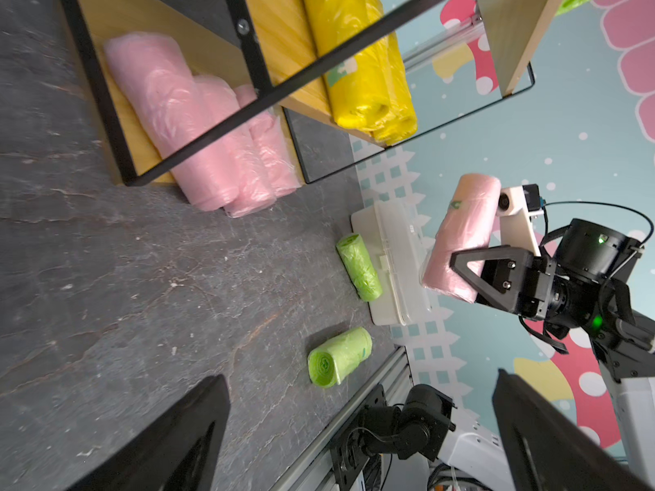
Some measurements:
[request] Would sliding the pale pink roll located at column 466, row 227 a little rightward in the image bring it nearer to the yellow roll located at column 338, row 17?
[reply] No
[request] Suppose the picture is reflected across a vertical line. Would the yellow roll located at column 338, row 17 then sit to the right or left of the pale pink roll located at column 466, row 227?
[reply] Right
